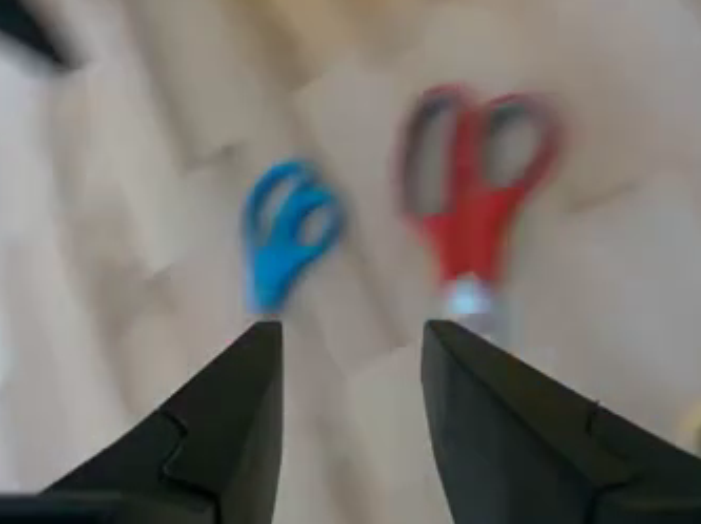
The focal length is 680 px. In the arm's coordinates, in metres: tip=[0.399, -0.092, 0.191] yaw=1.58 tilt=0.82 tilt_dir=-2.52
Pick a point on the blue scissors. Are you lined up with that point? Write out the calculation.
Blue scissors: at (289, 236)
Where the gripper would land if lowered straight down: (585, 395)
Offset right in the image ≈ -0.136 m
Offset up in the image ≈ 0.086 m
Image right, in the arm's axes = (cos(yaw), sin(yaw)) = (cos(1.58), sin(1.58)) = (-0.009, 1.000)
Image up, in the arm's axes = (-sin(yaw), cos(yaw)) = (-1.000, -0.009)
Move = offset right · image right + offset up · image up = -0.136 · (-0.009, 1.000) + 0.086 · (-1.000, -0.009) = (-0.085, -0.137) m
New position = tip + move = (0.399, -0.092) + (-0.085, -0.137) = (0.314, -0.229) m
Distance to move = √((-0.085)² + (-0.137)²) = 0.161 m
Lined up (within 0.02 m)? 0.161 ≥ 0.02, so no
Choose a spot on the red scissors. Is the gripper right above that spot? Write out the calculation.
Red scissors: at (474, 179)
Where the gripper would land if lowered straight down: (585, 395)
Offset right in the image ≈ -0.034 m
Offset up in the image ≈ 0.097 m
Image right, in the arm's axes = (cos(yaw), sin(yaw)) = (cos(1.58), sin(1.58)) = (-0.009, 1.000)
Image up, in the arm's axes = (-sin(yaw), cos(yaw)) = (-1.000, -0.009)
Move = offset right · image right + offset up · image up = -0.034 · (-0.009, 1.000) + 0.097 · (-1.000, -0.009) = (-0.097, -0.035) m
New position = tip + move = (0.399, -0.092) + (-0.097, -0.035) = (0.302, -0.127) m
Distance to move = √((-0.097)² + (-0.035)²) = 0.103 m
Lined up (within 0.02 m)? 0.103 ≥ 0.02, so no
